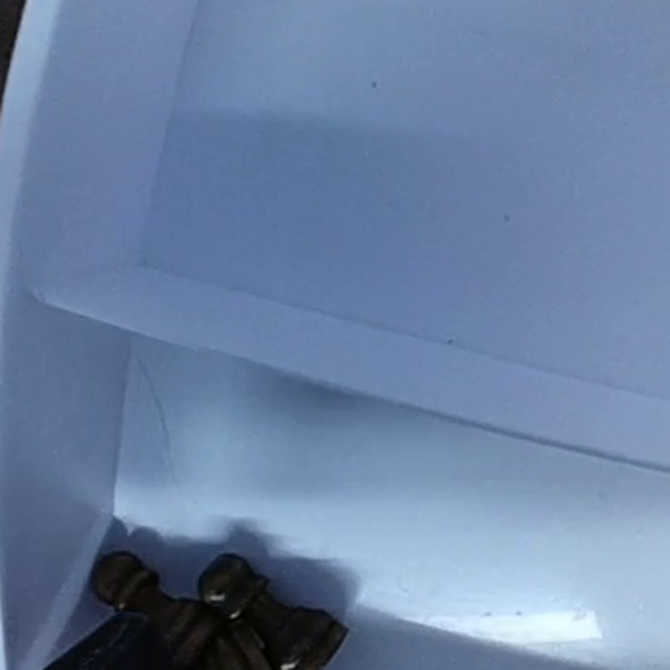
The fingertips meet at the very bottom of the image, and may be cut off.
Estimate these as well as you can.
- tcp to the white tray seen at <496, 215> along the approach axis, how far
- 3.9 cm
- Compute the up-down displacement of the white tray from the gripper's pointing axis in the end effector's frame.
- up by 5.8 cm
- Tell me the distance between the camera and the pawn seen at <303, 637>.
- 10.8 cm
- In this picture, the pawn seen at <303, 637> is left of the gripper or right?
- left
